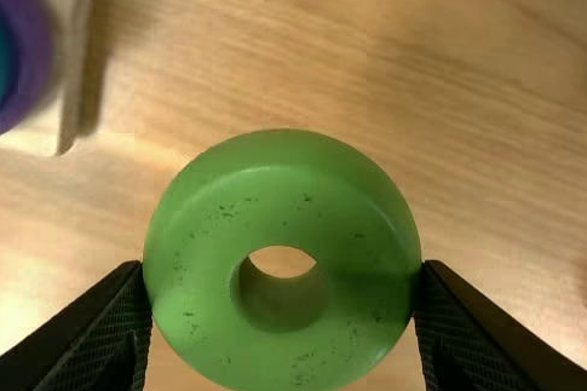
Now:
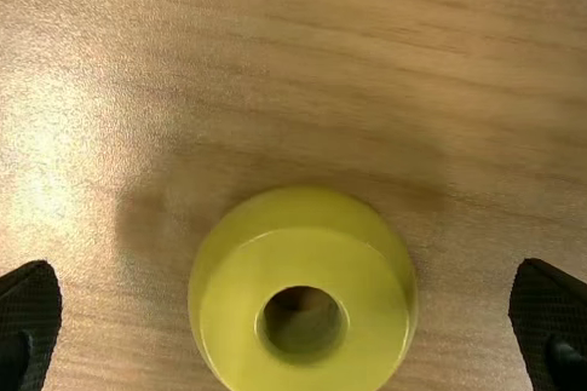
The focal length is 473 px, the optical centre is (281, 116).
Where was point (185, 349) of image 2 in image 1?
[568, 138]
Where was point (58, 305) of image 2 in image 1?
on the gripper
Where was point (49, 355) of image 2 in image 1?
on the gripper
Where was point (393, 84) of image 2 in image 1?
out of view
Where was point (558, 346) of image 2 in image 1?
on the gripper
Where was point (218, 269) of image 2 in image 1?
out of view
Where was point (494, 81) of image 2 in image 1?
out of view
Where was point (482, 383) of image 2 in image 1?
out of view
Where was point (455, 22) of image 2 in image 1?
out of view
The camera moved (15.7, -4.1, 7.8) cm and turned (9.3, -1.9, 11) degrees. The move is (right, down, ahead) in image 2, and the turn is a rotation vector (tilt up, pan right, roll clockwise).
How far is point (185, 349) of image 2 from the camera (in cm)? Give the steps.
Match in image 1: (568, 138)
Lens distortion: small
Without the rotation = (568, 138) rotated by (-9.3, 1.9, -11) degrees = (600, 158)
Parallax in x = 600 - 185 = 415 px
Pixels from centre = 600 - 281 = 319 px
Depth = (focal length * move right - pixels from centre * move ahead) / parallax = (473 * 15.7 - 319 * 7.8) / 415 = (7426.1 - 2488.2) / 415 = 4937.9 / 415 = 11.9 cm
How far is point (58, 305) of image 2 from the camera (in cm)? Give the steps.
Match in image 1: it moves with the camera, so can't triangulate
Depth by eye: about 9.6 cm
